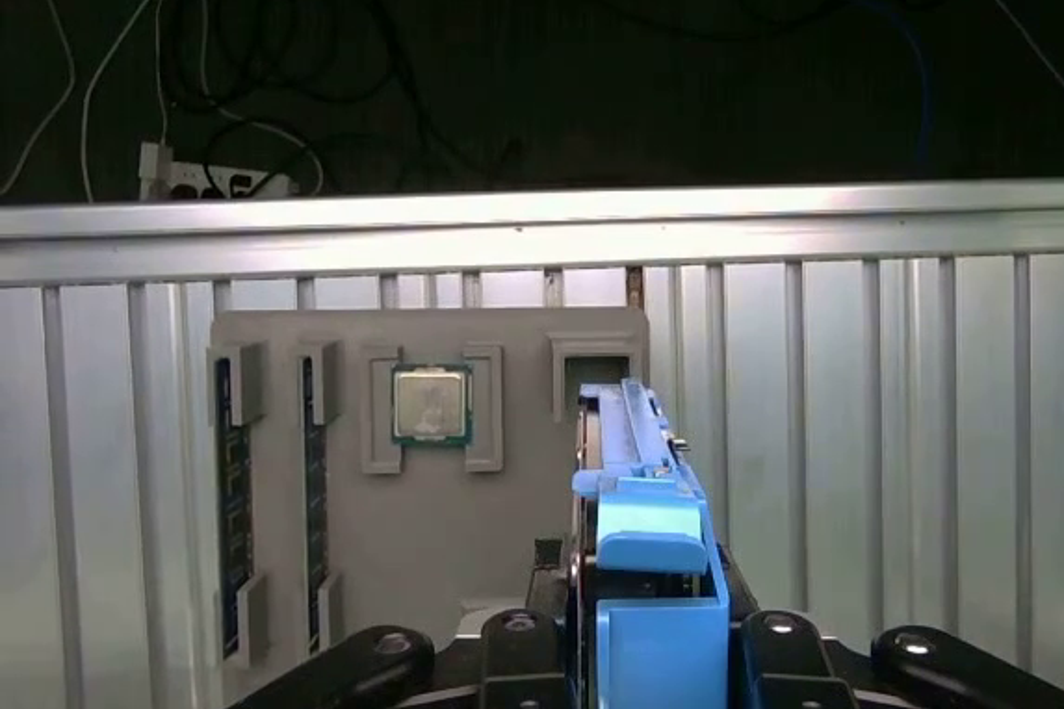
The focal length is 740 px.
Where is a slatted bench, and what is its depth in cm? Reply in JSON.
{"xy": [966, 450], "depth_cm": 37.8}
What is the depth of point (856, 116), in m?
1.225
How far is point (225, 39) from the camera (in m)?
1.165
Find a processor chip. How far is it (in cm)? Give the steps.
Location: (431, 405)
Edges: (392, 402), (470, 402)
Apparent span = 470 − 392 = 78 px
True span ≈ 3.6 cm
Depth = focal length × true span ÷ apparent span = 740 × 3.6 ÷ 78 = 34.2 cm
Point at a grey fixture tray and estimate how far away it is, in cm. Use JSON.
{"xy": [281, 364], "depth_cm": 34.3}
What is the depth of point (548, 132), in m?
1.192
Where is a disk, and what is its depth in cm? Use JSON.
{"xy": [641, 492], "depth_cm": 13.6}
